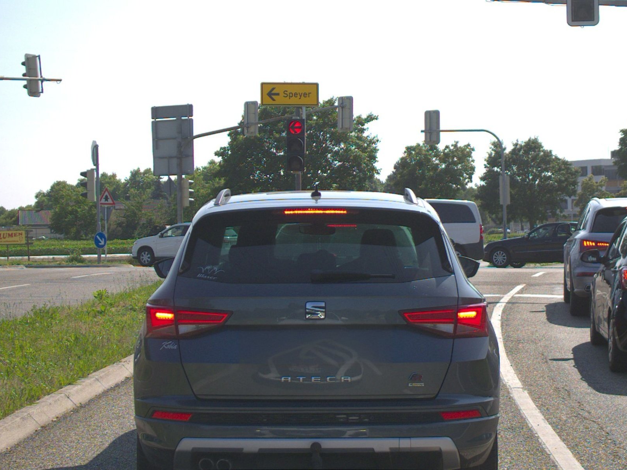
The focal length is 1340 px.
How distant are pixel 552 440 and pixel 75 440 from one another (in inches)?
123

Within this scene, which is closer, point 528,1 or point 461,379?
point 461,379

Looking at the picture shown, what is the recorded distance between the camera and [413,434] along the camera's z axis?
6.03 metres

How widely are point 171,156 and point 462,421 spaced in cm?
4954

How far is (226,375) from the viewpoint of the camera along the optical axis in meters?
6.04

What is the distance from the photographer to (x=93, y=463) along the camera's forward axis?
7926 mm

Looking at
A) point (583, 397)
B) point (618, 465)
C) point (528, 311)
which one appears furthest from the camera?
point (528, 311)

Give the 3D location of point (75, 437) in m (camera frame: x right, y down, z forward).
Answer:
(-1.57, 1.33, 8.87)

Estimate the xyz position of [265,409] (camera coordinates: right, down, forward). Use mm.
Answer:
(-220, 787, 6096)

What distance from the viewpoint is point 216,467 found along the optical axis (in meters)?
6.04

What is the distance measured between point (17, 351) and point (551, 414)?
5.29 metres

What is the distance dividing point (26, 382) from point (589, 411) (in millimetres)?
4233

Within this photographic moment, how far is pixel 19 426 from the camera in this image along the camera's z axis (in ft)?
28.8

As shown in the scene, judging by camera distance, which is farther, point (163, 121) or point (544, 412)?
point (163, 121)

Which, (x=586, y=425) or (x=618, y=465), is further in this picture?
(x=586, y=425)

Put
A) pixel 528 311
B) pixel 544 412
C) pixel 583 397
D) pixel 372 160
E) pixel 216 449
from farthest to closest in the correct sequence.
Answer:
pixel 372 160 > pixel 528 311 > pixel 583 397 > pixel 544 412 > pixel 216 449

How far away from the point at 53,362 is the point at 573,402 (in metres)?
4.39

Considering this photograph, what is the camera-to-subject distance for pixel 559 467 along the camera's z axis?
25.7 ft

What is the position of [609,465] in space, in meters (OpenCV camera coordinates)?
(1.75, 1.36, 7.96)

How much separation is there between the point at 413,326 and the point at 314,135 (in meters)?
63.8

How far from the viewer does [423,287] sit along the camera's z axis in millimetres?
6040

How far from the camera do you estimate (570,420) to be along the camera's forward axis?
964 cm

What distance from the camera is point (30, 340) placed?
527 inches
